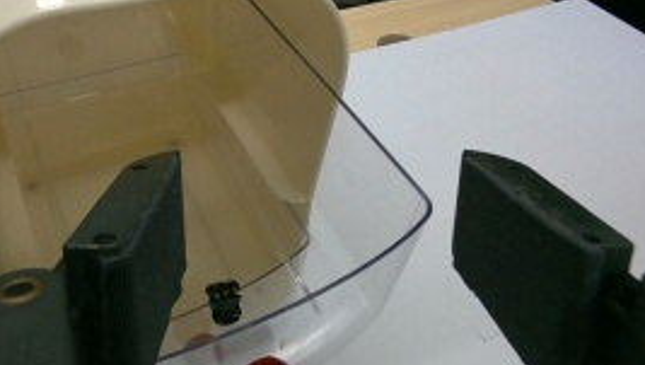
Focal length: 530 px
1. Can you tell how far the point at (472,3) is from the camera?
Estimated at 62.7 cm.
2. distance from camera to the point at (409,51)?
50.8 cm or so.
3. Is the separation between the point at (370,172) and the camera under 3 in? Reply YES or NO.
NO.
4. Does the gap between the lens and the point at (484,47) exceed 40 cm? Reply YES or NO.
YES.
